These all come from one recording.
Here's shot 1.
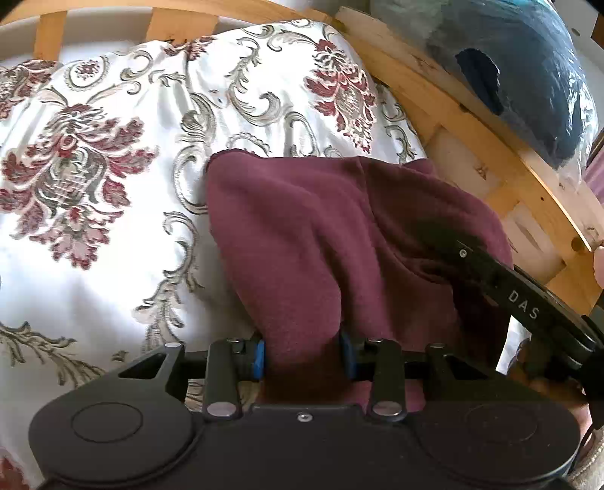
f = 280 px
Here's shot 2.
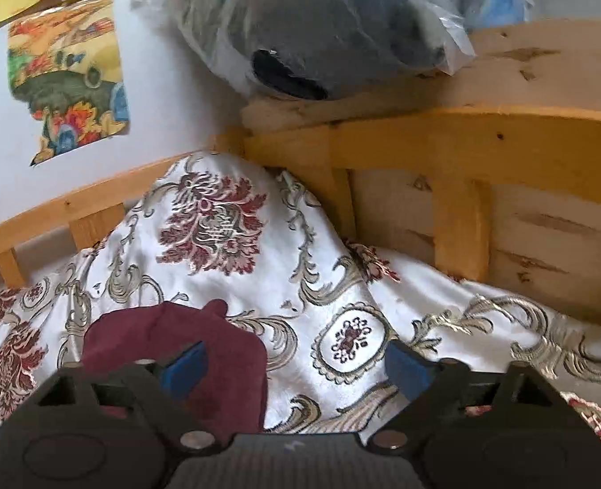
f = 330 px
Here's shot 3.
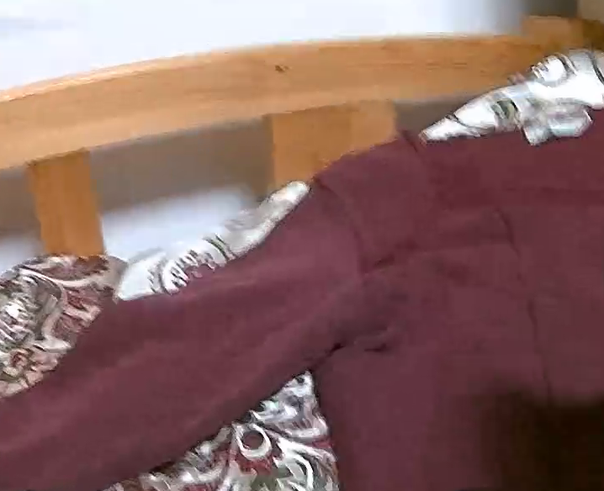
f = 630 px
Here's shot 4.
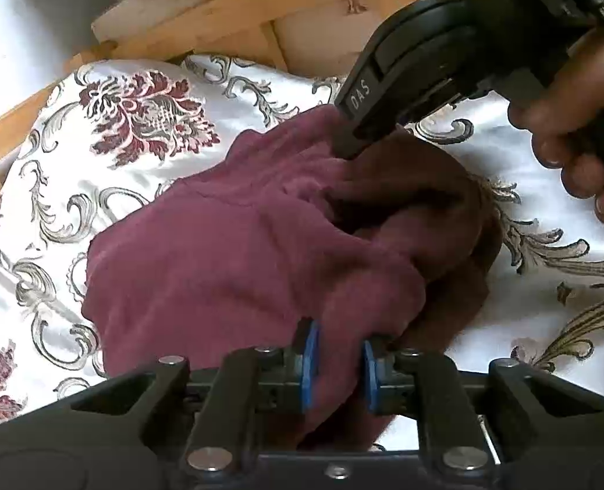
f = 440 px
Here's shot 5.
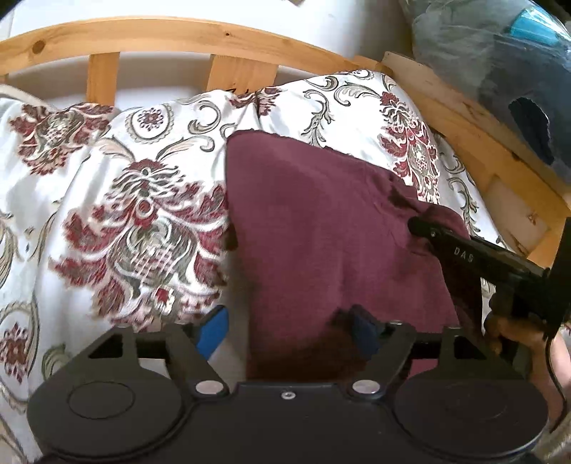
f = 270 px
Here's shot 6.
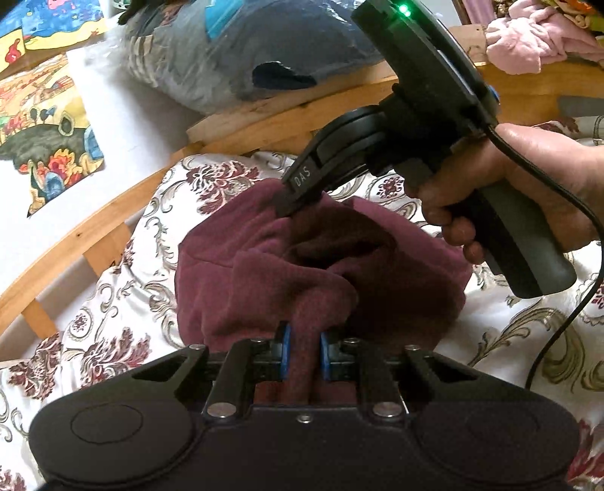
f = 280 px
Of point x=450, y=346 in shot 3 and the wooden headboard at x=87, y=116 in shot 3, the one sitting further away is the wooden headboard at x=87, y=116 in shot 3.
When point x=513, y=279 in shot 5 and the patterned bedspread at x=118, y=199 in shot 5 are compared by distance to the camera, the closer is point x=513, y=279 in shot 5.
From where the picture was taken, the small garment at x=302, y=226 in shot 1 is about 15.9 centimetres away.
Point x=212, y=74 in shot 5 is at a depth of 33.8 centimetres.
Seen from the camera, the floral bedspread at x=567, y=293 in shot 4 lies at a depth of 18.9 centimetres.
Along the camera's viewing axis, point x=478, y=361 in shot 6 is 17.6 centimetres out.
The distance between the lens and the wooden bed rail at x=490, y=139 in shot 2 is 19.4 centimetres.
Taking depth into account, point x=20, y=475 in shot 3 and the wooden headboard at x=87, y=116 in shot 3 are 26.0 centimetres apart.
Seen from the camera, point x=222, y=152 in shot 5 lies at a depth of 27.9 centimetres.
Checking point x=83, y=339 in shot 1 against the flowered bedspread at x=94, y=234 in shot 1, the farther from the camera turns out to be the flowered bedspread at x=94, y=234 in shot 1.
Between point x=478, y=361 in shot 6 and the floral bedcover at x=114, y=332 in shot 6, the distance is 43.7 centimetres.
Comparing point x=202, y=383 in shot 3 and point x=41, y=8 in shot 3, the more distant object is point x=41, y=8 in shot 3.
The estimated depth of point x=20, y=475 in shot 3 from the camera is 27.2 centimetres.
